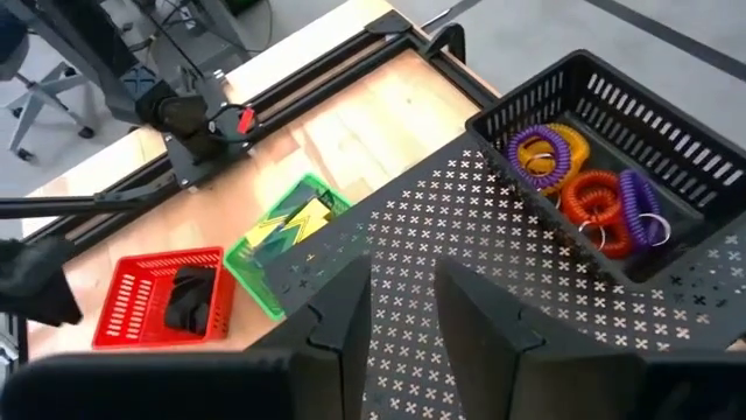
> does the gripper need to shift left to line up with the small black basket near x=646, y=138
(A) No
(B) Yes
A
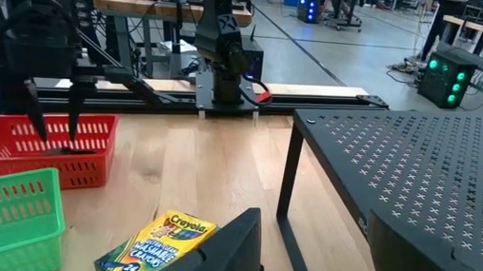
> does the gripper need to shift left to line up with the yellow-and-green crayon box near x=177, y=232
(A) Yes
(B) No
A
